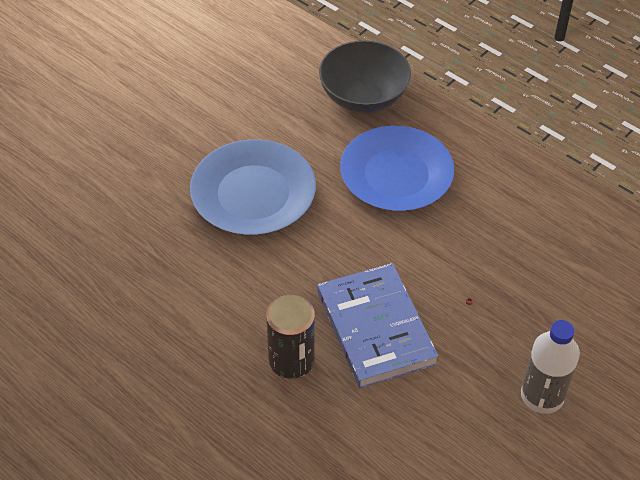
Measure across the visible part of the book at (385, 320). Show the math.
Actual span ≈ 12.4 cm
Endpoints: (339, 340), (414, 308)
Span in pixels = sqrt((414 - 339)^2 + (340 - 308)^2) = 82 px
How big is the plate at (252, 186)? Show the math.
Actual span ≈ 20.1 cm
Endpoints: (190, 186), (315, 186)
Span in pixels = 315 - 190 = 125 px
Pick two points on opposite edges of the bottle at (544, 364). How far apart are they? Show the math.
Actual span ≈ 6.0 cm
Endpoints: (529, 359), (573, 373)
Span in pixels = sqrt((573 - 529)^2 + (373 - 359)^2) = 46 px
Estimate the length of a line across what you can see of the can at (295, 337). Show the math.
Actual span ≈ 6.4 cm
Endpoints: (267, 337), (314, 337)
Span in pixels = 314 - 267 = 47 px
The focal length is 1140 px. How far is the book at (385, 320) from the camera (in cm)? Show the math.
Distance = focal length * actual span / span in pixels = 1140 * 12.4 / 82 = 172.4 cm
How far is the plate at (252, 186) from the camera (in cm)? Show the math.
Distance = focal length * actual span / span in pixels = 1140 * 20.1 / 125 = 183.3 cm
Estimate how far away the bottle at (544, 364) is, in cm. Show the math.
Distance = focal length * actual span / span in pixels = 1140 * 6.0 / 46 = 148.7 cm
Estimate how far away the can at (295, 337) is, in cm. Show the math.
Distance = focal length * actual span / span in pixels = 1140 * 6.4 / 47 = 155.2 cm
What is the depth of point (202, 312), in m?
1.693
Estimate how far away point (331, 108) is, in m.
1.958
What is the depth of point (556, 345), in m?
1.487
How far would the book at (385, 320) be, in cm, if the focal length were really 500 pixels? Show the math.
Distance = focal length * actual span / span in pixels = 500 * 12.4 / 82 = 75.6 cm
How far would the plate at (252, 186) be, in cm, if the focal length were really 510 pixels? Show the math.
Distance = focal length * actual span / span in pixels = 510 * 20.1 / 125 = 82.0 cm
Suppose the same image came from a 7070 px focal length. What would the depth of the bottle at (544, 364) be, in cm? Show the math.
Distance = focal length * actual span / span in pixels = 7070 * 6.0 / 46 = 922.2 cm
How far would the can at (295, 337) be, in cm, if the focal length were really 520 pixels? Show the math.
Distance = focal length * actual span / span in pixels = 520 * 6.4 / 47 = 70.8 cm
